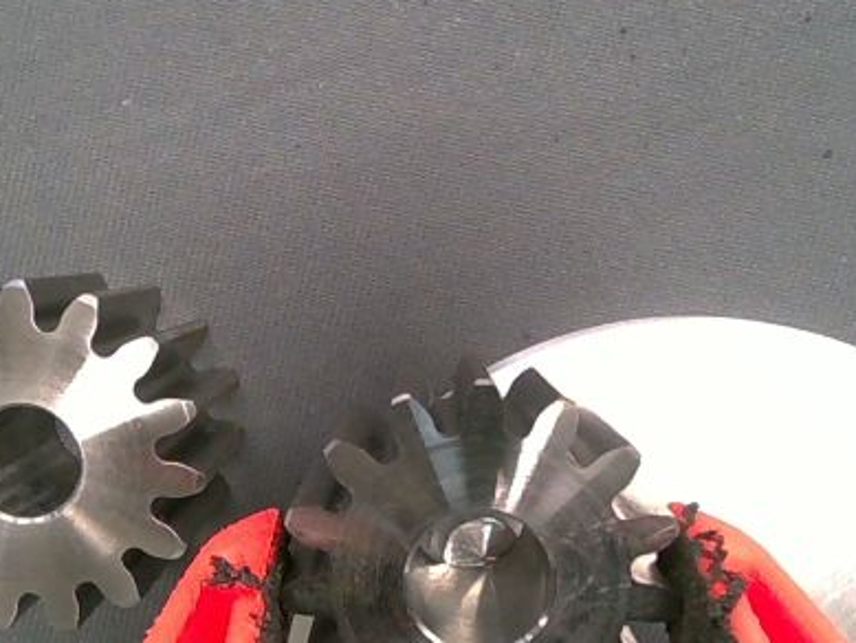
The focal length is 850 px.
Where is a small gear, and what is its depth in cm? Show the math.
Position in the image: (104, 404)
Edges: (46, 280), (46, 617)
Size in the image = 617 - 280 = 337 px
Physical size ~ 4.7 cm
Distance = focal length * physical size / size in the image = 850 * 4.7 / 337 = 11.9 cm
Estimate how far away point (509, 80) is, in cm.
13.8
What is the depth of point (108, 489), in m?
0.12
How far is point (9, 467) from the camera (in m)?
0.12
